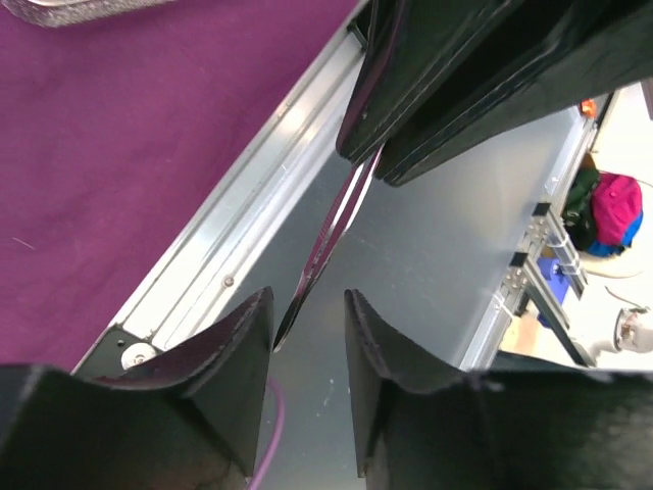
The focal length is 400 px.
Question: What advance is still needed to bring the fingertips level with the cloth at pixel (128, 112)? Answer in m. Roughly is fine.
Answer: 0.22m

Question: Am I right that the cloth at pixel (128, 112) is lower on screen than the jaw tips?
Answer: no

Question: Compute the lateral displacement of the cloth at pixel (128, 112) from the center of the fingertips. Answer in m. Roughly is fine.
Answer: left: 0.16m

